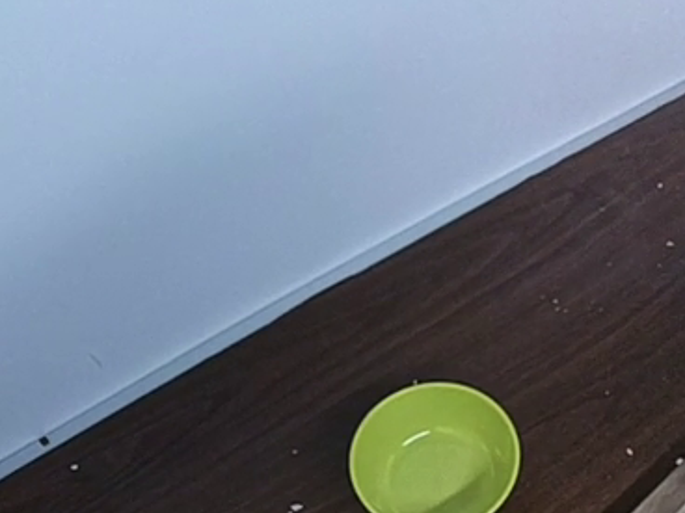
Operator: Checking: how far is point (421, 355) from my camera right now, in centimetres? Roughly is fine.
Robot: 51 cm.
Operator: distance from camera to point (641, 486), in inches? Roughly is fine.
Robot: 15 in.
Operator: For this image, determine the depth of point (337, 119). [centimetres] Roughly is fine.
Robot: 53 cm.
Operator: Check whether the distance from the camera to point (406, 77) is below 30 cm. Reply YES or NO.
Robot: NO.
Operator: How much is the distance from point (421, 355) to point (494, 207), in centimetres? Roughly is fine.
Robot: 19 cm.
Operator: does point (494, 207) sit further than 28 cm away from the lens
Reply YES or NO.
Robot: YES.
